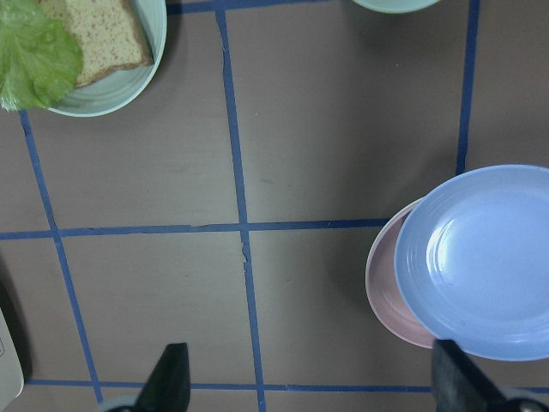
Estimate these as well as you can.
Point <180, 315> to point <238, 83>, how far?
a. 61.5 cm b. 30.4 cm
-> b
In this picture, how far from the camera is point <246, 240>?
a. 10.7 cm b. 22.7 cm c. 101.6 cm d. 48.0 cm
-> d
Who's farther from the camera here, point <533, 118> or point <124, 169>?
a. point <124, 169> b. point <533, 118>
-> a
